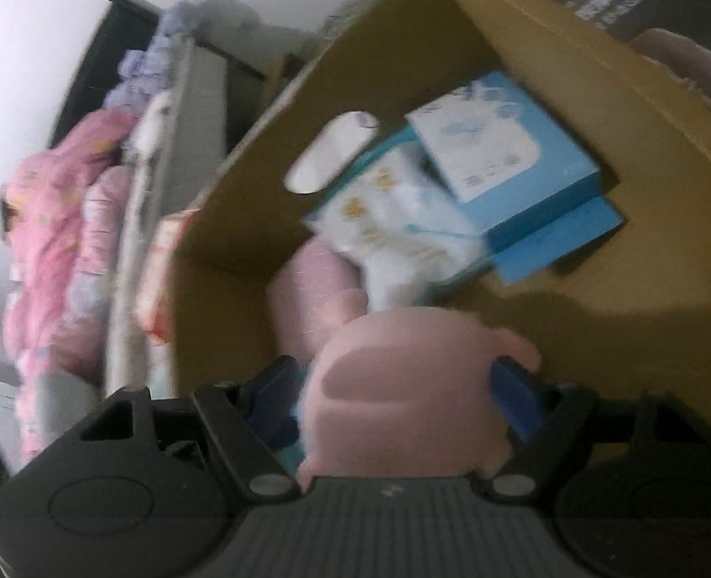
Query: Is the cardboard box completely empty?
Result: No, there are several items inside it.
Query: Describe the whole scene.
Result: A dark gripper is over an open cardboard box, with a pink plush-looking object between its blue-tipped fingers. Inside the box there are also a blue and white carton, a white patterned packet and a white rounded item. Pink bedding or fabric is visible outside the box on the left.
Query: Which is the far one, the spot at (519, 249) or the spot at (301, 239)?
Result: spot at (301, 239)
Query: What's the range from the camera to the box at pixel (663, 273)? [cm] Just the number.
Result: 15.3
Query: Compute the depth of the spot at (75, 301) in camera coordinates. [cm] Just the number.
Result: 79.5
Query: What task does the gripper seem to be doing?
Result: It seems to be picking up a soft pink object from the cardboard box or placing it there.
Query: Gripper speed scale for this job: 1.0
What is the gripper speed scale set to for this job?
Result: The gripper speed scale is set to 1.0.
